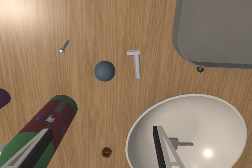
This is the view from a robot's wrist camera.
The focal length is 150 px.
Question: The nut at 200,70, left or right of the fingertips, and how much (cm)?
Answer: right: 12.8 cm

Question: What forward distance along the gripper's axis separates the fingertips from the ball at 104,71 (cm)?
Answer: 11.7 cm

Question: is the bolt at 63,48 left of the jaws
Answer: yes

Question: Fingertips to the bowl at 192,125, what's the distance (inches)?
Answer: 8.8 in

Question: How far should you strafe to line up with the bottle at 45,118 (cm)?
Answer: left: 9.1 cm

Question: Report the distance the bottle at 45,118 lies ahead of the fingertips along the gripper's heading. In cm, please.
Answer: 8.4 cm

